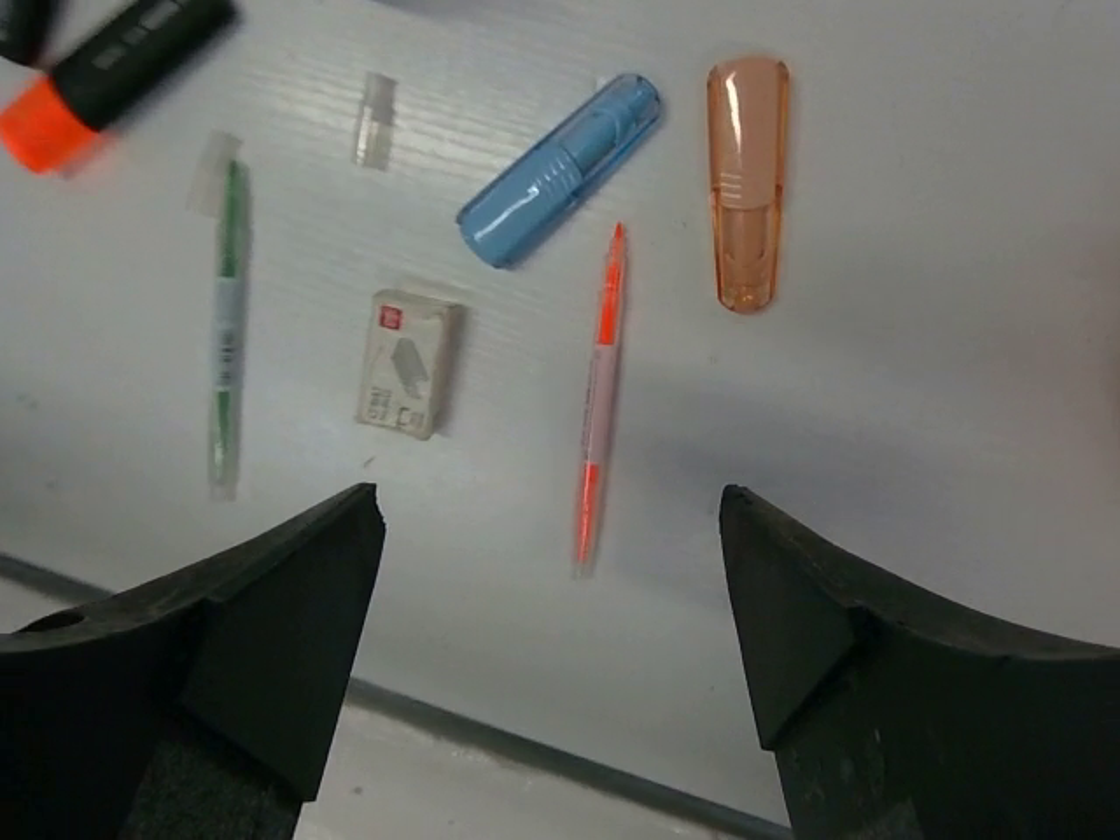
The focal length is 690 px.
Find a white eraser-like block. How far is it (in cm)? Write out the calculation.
Pixel: (413, 324)
Edge pixels: (397, 430), (417, 296)
Size in the image = sqrt((417 - 397)**2 + (430 - 296)**2) = 135 px
Real size ~ 5.3 cm
Depth = focal length * real size / size in the image = 690 * 5.3 / 135 = 27.1 cm
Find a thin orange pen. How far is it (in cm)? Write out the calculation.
Pixel: (608, 336)
Edge pixels: (581, 576), (619, 225)
Size in the image = sqrt((619 - 581)**2 + (576 - 225)**2) = 353 px
Real size ~ 14.5 cm
Depth = focal length * real size / size in the image = 690 * 14.5 / 353 = 28.3 cm
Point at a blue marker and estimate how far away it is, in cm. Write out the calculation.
Pixel: (511, 217)
Edge pixels: (474, 249), (655, 89)
Size in the image = sqrt((655 - 474)**2 + (249 - 89)**2) = 242 px
Real size ~ 8.4 cm
Depth = focal length * real size / size in the image = 690 * 8.4 / 242 = 24.0 cm
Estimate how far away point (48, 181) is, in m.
0.28
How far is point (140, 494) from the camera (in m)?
0.31
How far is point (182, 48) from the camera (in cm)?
25.3
